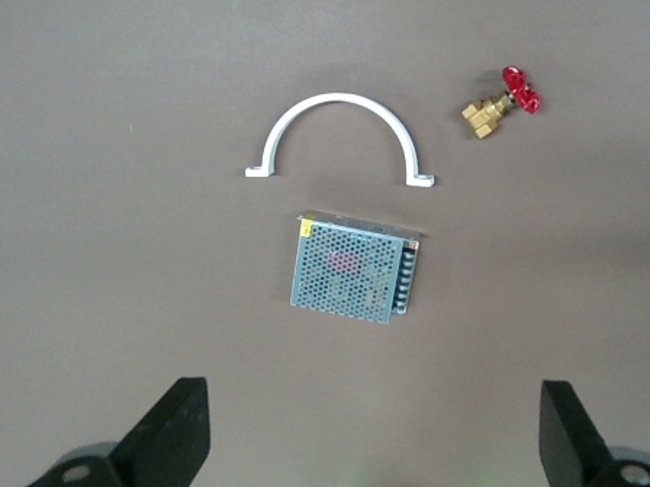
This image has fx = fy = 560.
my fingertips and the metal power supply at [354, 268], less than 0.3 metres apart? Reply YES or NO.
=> NO.
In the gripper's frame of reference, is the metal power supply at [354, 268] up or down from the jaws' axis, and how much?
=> Down by 0.050 metres.
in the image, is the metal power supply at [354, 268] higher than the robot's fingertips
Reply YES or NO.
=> YES.
